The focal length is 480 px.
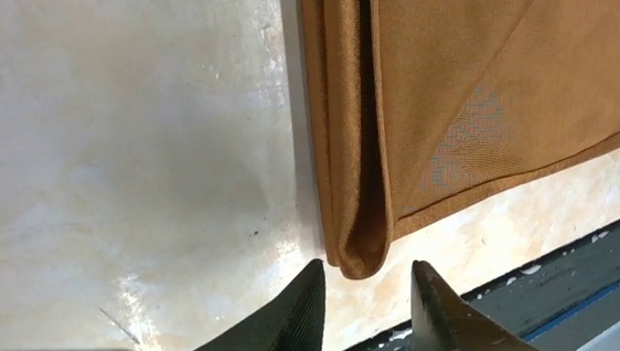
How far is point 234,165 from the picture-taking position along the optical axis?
14.3 cm

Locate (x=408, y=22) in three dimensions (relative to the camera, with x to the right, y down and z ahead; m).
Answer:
(0.030, -0.045, 0.142)

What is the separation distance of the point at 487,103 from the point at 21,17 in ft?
0.479

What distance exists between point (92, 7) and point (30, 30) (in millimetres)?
13

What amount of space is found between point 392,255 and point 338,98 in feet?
0.272

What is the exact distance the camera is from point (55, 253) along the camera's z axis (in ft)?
0.429

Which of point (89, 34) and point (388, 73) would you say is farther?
point (388, 73)

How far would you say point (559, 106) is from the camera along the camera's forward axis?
200mm

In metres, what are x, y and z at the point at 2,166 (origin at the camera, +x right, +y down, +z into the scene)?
(-0.069, -0.002, 0.117)

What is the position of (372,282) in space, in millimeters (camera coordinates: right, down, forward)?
(27, 45, 198)

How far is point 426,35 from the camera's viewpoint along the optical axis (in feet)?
0.480

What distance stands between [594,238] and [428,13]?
21.9 cm

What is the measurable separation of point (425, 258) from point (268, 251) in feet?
0.259

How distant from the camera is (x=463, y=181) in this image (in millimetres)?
191

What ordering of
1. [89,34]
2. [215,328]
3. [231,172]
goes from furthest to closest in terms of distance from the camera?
[215,328] → [231,172] → [89,34]

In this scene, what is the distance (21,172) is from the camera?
119mm

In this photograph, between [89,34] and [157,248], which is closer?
[89,34]

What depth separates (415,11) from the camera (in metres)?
0.141

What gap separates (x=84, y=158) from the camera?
0.124 metres

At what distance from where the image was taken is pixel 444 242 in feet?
0.683

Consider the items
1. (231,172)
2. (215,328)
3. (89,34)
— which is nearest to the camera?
(89,34)

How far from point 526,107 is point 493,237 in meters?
0.069

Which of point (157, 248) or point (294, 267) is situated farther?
point (294, 267)
